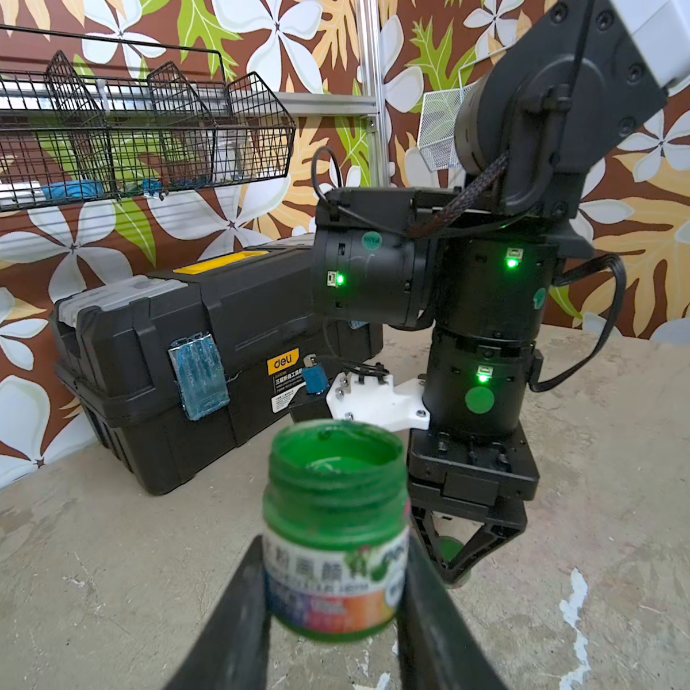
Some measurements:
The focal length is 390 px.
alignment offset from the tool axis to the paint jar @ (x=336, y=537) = 1 mm to the left, 27 mm up
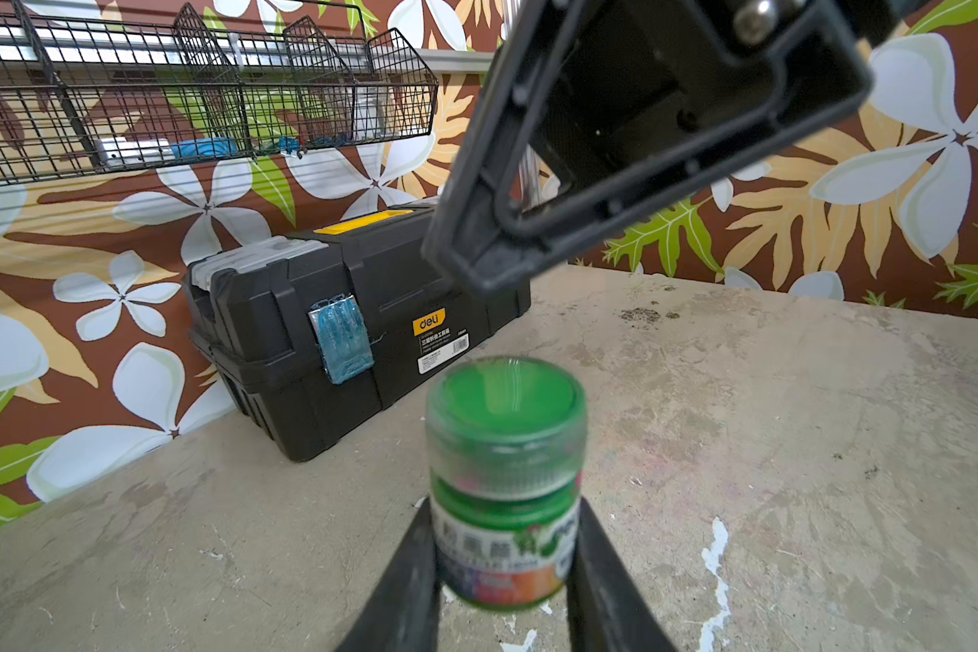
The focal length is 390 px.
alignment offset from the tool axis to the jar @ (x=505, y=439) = 1 mm to the left, 39 mm up
